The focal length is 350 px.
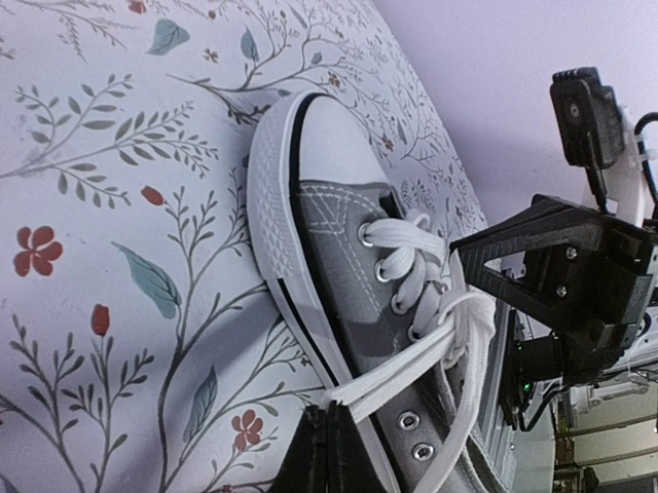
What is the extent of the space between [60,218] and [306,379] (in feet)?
0.387

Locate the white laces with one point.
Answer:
(405, 238)

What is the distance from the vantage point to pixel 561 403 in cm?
96.3

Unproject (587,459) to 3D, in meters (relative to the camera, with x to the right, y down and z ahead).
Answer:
(3.276, 2.730, 2.940)

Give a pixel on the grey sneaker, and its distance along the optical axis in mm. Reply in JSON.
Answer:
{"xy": [344, 262], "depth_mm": 131}

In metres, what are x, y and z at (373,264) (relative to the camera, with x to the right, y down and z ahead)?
(0.019, 0.009, 0.137)

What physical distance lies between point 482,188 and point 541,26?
29.8 centimetres

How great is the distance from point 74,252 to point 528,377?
49.6 centimetres

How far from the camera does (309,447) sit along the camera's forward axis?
7.0cm

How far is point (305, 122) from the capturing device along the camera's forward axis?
0.463 ft

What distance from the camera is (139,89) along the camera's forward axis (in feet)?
0.404

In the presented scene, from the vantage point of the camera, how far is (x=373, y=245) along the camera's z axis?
136 millimetres

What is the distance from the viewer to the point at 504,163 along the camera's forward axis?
52.7 centimetres

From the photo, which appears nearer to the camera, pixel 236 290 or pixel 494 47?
pixel 236 290

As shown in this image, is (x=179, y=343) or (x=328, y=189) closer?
(x=179, y=343)

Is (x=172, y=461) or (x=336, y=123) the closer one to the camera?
(x=172, y=461)

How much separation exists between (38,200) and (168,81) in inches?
3.20

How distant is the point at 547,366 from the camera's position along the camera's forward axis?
380mm

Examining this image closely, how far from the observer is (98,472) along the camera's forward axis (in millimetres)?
72
